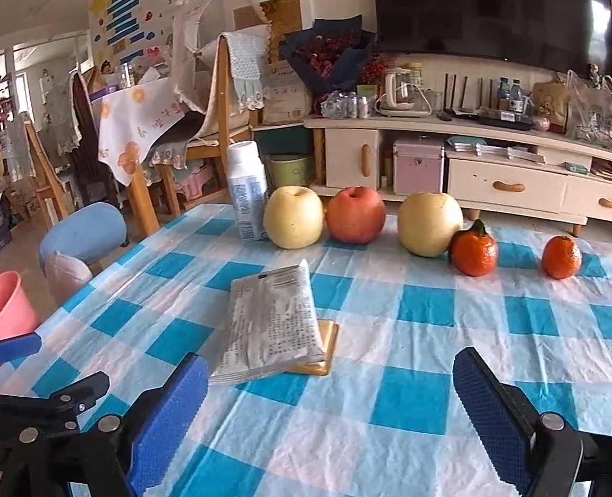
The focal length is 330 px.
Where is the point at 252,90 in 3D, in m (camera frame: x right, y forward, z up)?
(-0.254, 1.364, 0.727)

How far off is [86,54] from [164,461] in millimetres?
3297

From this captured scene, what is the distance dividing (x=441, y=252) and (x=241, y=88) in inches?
49.12

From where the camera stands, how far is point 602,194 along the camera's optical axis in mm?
977

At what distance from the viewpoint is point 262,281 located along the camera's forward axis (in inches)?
13.03

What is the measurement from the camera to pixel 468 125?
46.32 inches

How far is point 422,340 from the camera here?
0.869ft

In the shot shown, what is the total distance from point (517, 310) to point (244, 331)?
0.870 ft

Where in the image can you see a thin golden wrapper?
(329, 335)

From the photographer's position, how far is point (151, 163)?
1.457m

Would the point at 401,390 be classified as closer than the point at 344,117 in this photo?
Yes

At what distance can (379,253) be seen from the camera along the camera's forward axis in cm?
39.5

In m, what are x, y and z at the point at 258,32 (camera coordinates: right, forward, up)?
(-0.269, 1.444, 1.151)

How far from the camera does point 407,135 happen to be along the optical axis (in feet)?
4.417

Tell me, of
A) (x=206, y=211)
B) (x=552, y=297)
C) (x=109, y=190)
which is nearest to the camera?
(x=552, y=297)

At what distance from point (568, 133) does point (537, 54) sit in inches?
16.11

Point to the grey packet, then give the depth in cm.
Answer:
(274, 328), 26.4 cm

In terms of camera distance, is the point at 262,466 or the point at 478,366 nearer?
the point at 478,366

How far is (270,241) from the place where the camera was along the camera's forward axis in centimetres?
45.0
